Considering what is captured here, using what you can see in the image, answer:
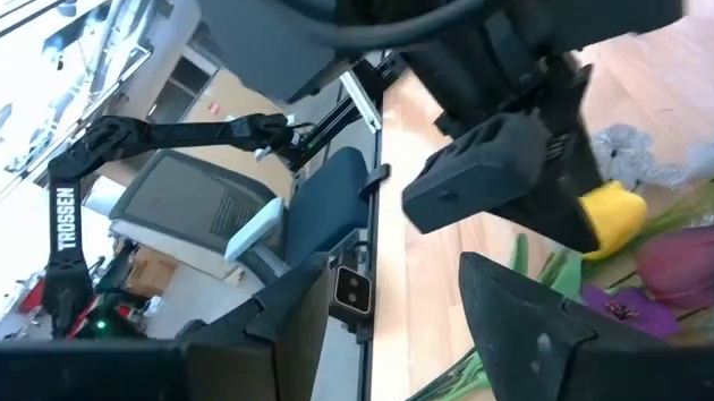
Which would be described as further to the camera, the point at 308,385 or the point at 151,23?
the point at 151,23

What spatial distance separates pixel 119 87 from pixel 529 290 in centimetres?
568.7

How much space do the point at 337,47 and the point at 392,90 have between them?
1.774ft

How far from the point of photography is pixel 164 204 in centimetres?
126.6

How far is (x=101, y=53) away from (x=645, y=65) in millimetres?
5630

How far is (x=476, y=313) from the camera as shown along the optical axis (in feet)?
0.304

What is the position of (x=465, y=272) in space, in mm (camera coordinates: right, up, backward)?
(30, -20, -101)

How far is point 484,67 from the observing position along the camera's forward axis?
0.166 m

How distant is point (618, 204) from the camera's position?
202 mm

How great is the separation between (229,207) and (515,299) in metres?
1.443

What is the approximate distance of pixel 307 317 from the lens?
7.8cm

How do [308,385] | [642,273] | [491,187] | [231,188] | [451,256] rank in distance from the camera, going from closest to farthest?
[308,385]
[491,187]
[642,273]
[451,256]
[231,188]

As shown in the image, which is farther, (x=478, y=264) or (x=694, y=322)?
(x=694, y=322)

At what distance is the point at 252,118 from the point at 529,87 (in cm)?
67.1

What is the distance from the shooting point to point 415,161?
0.465 meters

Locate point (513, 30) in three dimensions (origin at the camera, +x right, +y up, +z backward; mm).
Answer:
(67, 73, -156)

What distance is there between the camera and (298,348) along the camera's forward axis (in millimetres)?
72

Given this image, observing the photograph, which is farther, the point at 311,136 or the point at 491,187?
the point at 311,136

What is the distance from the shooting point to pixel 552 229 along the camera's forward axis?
0.188 metres

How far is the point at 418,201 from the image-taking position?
147 millimetres

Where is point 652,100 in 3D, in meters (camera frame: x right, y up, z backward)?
(0.213, 0.073, -0.262)

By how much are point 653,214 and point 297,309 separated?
0.796 ft

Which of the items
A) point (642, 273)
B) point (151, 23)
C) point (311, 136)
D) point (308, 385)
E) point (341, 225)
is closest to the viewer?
point (308, 385)
